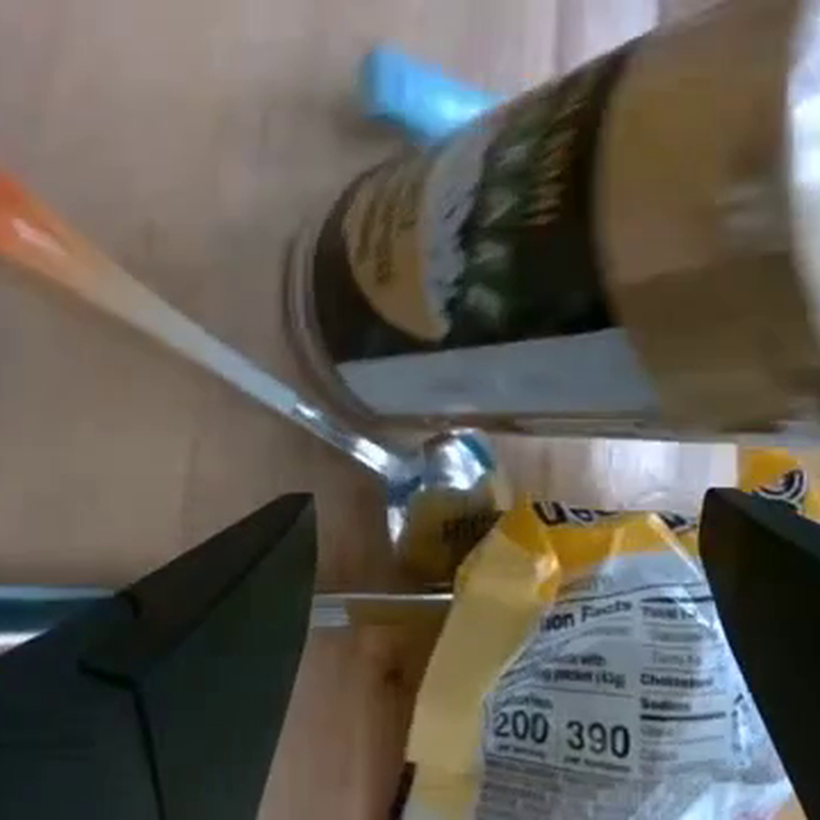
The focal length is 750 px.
- For the printed food packet at (609,682) to have a smaller x coordinate than the orange-handled spoon at (74,260), which way must the x-axis increase across the image: left or right?
- left
- Someone behind the camera is looking at the printed food packet at (609,682). Which way should they turn their head to see the orange-handled spoon at (74,260), left or right?
- left
